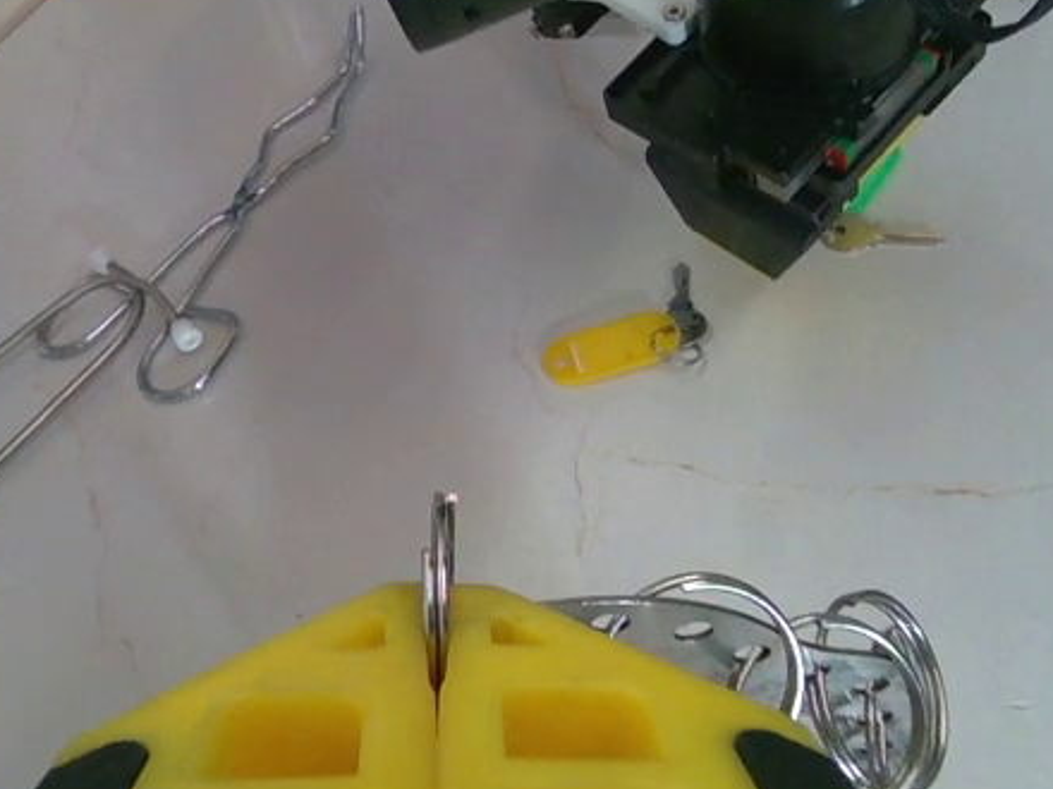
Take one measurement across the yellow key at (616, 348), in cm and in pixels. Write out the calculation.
Physical span ≈ 4.9 cm
Edges: (544, 369), (680, 330)
Span in the image = √((680 − 544)² + (369 − 330)²) = 141 px
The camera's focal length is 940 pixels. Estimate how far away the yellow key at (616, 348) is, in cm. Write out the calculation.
Depth = focal length × physical span ÷ span in the image = 940 × 4.9 ÷ 141 = 32.7 cm
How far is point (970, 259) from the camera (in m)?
0.318
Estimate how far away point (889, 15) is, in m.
0.219
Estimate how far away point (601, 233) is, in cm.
37.0
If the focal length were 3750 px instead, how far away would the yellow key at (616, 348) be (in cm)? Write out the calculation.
Depth = focal length × physical span ÷ span in the image = 3750 × 4.9 ÷ 141 = 130.3 cm
